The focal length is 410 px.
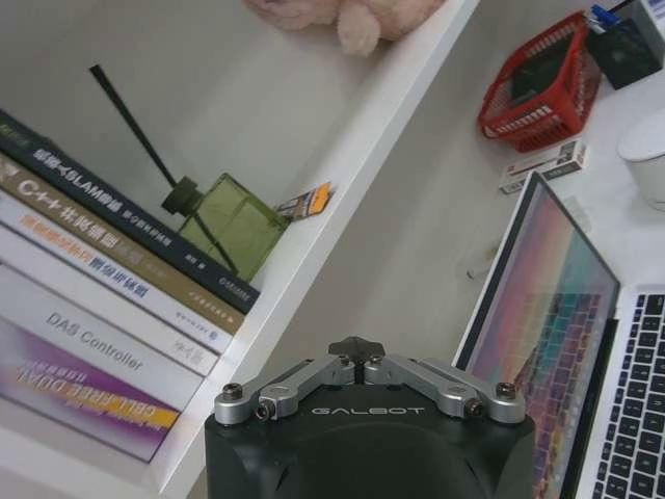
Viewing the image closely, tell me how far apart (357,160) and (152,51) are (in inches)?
13.36

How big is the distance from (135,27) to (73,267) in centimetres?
38.1

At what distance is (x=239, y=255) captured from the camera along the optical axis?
43.4cm

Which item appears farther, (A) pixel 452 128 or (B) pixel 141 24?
(A) pixel 452 128

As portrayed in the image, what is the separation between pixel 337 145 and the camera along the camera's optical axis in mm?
533

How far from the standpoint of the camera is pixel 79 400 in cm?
30.2

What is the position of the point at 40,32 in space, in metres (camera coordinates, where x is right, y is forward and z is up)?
(-0.320, 0.445, 0.240)

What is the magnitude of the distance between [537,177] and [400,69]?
9.00 inches

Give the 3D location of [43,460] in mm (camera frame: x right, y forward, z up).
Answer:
(-172, 240, -122)

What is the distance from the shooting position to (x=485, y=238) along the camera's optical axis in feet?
2.483

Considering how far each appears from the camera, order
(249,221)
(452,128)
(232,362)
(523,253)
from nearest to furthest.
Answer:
(232,362) → (523,253) → (249,221) → (452,128)

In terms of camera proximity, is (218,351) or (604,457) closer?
(218,351)

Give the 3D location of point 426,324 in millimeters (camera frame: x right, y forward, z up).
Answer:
(161, 709, -123)

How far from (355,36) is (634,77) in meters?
0.493

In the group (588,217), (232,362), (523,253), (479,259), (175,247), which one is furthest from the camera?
(479,259)

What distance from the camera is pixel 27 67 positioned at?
46.2 centimetres

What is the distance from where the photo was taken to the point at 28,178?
0.297 metres

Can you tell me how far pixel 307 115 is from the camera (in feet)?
2.096

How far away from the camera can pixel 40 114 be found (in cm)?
46.4

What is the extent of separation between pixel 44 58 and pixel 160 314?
365mm

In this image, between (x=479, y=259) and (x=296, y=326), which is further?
(x=479, y=259)

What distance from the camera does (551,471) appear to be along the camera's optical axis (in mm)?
379

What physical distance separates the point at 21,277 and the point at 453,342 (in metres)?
0.570
